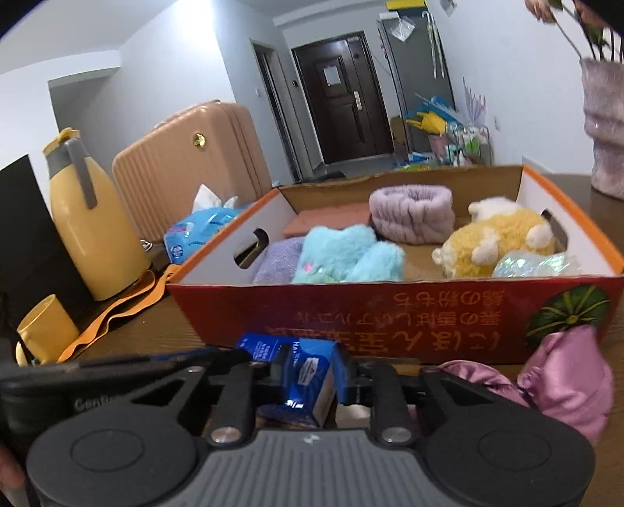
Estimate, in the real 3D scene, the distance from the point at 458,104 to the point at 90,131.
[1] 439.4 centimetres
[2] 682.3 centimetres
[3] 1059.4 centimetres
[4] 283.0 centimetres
1
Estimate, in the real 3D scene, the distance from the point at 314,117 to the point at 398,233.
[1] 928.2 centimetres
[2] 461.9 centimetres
2
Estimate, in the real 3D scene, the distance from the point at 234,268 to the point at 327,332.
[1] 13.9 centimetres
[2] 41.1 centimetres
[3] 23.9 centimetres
1
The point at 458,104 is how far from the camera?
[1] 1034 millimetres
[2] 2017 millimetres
2
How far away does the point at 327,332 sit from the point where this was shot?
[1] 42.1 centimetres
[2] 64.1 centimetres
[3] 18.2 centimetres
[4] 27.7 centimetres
3
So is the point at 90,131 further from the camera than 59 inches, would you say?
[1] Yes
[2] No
1
